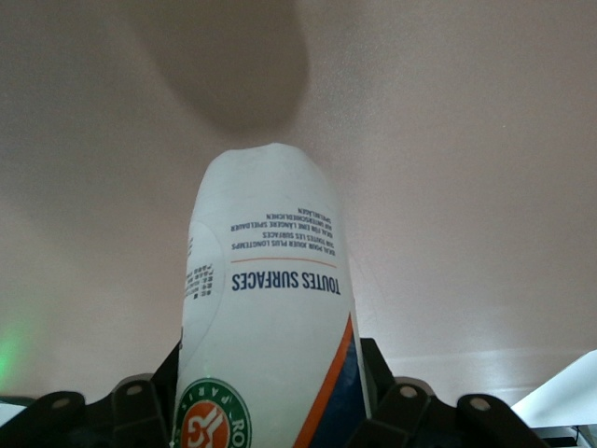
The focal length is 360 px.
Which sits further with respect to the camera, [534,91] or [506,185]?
[506,185]

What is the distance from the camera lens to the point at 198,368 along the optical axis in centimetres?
11.1

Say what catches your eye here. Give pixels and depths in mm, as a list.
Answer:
- ball can [270,317]: 114 mm

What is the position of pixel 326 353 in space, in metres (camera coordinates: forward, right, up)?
(0.115, 0.008, -0.040)

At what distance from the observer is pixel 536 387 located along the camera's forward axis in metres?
0.738

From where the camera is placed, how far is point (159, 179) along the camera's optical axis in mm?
250

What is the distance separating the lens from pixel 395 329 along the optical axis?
0.467 m

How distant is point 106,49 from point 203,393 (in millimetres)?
172

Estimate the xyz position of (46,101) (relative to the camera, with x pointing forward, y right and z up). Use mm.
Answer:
(201, -143, 71)

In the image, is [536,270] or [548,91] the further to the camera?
[536,270]

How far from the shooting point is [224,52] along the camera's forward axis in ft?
0.605

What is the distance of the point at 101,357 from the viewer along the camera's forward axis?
0.497 meters

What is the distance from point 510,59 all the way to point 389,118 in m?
0.069

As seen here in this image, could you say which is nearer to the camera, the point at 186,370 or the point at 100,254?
the point at 186,370

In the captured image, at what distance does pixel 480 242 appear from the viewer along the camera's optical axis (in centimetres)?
32.5

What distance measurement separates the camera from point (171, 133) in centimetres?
22.1

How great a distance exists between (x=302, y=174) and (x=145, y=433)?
0.107 meters

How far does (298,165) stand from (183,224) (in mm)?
163
